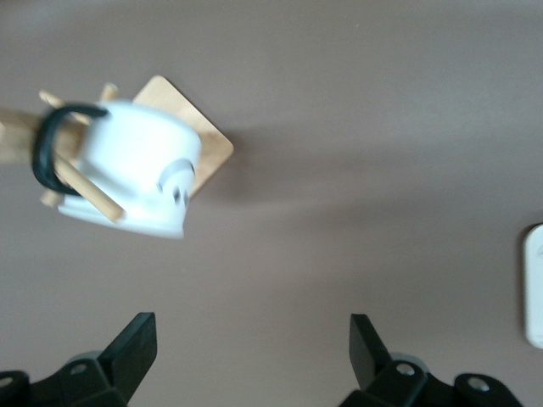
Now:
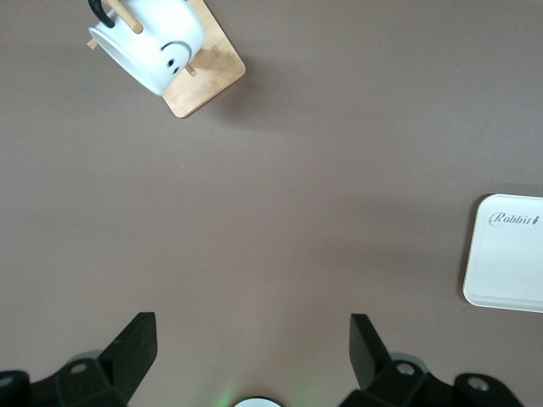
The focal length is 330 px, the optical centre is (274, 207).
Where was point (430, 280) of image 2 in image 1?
[488, 327]
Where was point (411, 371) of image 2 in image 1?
on the gripper
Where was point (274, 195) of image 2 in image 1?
[297, 277]
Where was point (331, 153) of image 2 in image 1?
[351, 218]
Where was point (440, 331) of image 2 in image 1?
[512, 379]
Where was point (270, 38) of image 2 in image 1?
[253, 106]
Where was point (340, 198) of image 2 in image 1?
[371, 264]
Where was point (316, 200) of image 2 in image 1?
[346, 272]
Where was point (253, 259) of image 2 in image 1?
[288, 351]
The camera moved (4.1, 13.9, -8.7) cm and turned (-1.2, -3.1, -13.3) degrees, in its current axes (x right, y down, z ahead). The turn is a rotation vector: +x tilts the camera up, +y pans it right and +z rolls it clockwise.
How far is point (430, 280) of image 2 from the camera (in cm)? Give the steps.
Match in image 1: (488, 327)
Lens distortion: small
Without the rotation = (488, 327) rotated by (1.2, 3.1, 13.3) degrees = (478, 372)
Parallax in y = 372 - 280 = 92 px
Pixels from centre = 372 - 207 = 165 px
Depth = (focal length * move down - pixels from centre * move ahead) / parallax = (330 * 13.9 - 165 * (-8.7)) / 92 = (4587 - (-1435.5)) / 92 = 6022.5 / 92 = 65.5 cm
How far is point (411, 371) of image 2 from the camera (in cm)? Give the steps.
Match in image 1: it moves with the camera, so can't triangulate
Estimated depth ≈ 10.2 cm
